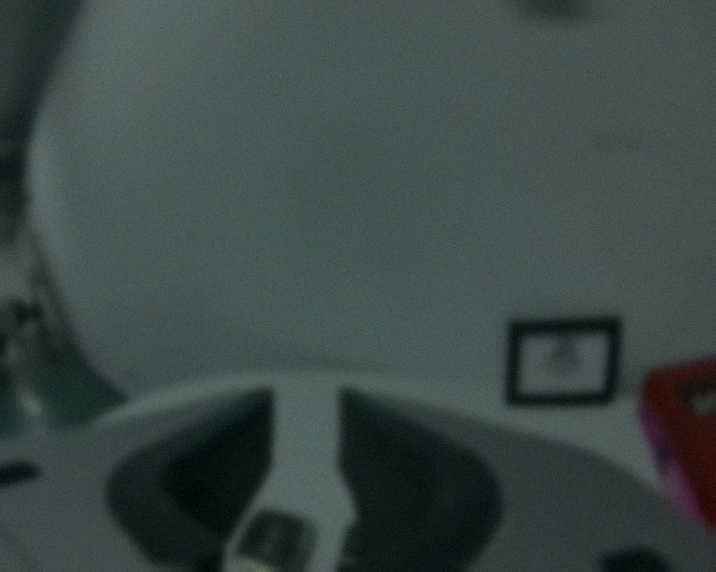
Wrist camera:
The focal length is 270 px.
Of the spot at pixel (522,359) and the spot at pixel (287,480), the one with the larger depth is the spot at pixel (522,359).
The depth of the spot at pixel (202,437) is 6.3 cm.
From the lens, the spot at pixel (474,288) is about 37.0 cm away.
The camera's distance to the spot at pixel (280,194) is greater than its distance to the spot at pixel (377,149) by 8.2 cm.
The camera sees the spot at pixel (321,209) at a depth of 41.2 cm.
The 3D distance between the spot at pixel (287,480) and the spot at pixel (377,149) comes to 44.0 cm.
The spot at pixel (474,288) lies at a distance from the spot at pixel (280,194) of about 33.2 cm.
